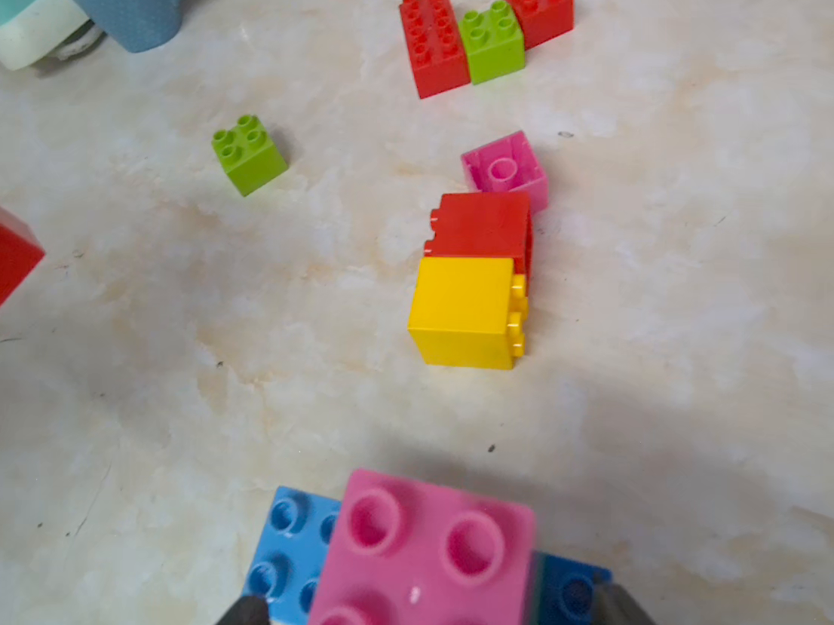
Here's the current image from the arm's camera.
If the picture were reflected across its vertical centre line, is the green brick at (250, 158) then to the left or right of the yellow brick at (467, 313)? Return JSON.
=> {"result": "right"}
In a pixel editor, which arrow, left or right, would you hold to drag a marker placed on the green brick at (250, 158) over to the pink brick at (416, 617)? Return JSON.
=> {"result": "right"}
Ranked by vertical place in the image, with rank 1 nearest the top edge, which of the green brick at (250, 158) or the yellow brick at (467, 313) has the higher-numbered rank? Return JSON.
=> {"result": "the yellow brick"}
